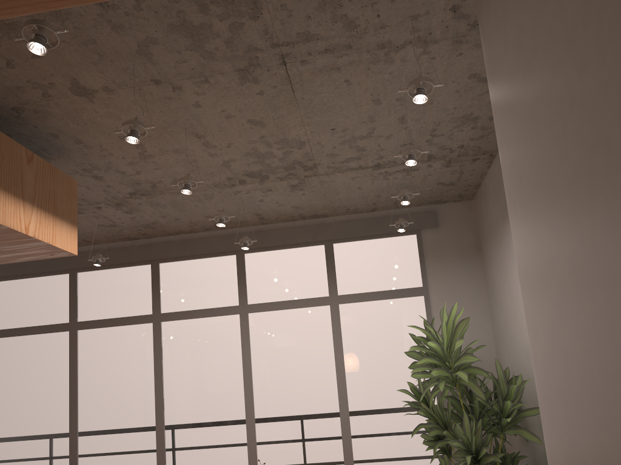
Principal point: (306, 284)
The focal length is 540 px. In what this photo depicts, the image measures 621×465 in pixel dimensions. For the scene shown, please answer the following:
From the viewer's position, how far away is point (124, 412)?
5.99m

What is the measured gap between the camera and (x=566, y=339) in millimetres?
1423

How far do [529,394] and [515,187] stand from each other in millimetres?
3210

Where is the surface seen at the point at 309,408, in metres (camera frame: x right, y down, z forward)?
(0.03, 1.33, 5.72)

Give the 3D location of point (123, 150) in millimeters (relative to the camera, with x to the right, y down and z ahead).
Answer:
(-1377, -1009, 4024)

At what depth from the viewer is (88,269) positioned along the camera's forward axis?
6337mm

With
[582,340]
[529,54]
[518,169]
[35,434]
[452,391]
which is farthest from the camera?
[35,434]

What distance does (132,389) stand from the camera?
6019 millimetres

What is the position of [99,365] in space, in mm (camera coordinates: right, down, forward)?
(-2373, 928, 6120)

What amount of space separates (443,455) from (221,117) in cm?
394

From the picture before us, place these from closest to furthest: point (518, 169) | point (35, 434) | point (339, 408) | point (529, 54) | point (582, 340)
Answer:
point (582, 340) → point (529, 54) → point (518, 169) → point (339, 408) → point (35, 434)

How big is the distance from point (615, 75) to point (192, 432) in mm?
5546

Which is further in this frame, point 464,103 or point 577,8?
point 464,103

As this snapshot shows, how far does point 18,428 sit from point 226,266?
3020 millimetres

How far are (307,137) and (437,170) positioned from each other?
1.49 metres

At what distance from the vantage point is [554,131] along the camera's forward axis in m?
1.35

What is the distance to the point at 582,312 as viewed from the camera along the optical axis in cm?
129

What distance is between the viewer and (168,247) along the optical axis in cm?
621

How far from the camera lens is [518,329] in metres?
4.57

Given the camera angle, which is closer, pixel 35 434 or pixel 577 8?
pixel 577 8

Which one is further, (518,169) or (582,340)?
(518,169)

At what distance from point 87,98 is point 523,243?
2.79 m

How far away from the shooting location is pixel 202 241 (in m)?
6.17
